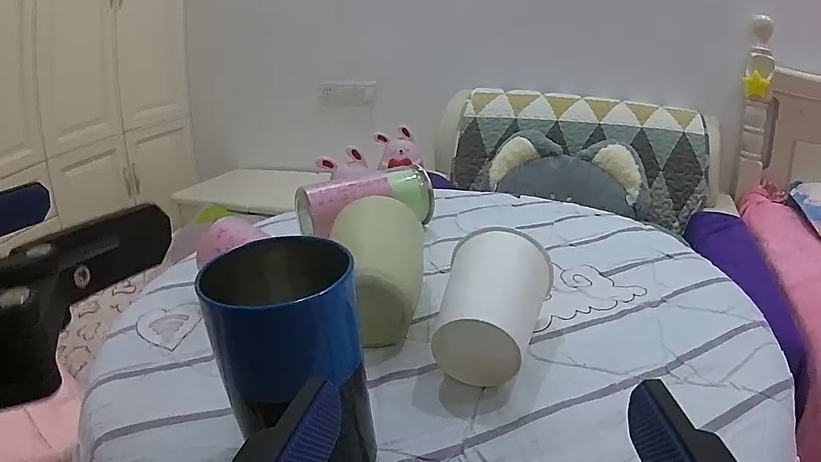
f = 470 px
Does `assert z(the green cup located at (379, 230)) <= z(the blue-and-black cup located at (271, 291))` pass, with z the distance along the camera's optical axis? no
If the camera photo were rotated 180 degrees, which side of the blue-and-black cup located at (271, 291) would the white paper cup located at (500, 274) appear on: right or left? left
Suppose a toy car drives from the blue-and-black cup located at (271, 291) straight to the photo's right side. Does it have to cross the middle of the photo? yes
